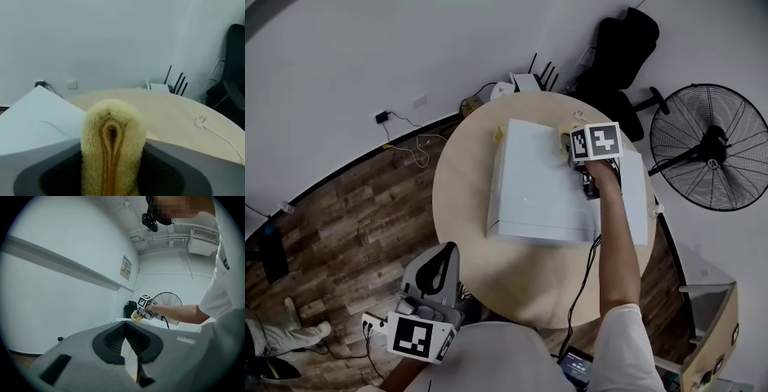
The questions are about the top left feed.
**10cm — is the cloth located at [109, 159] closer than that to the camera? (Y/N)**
Y.

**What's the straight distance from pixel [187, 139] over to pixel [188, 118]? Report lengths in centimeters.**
Roughly 8.6cm.

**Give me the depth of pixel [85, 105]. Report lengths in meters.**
Roughly 0.510m.

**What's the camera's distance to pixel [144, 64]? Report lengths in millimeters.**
Roughly 1032mm.

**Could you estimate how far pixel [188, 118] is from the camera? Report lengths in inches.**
Roughly 19.6in.

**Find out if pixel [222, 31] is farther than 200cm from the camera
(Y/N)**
N.

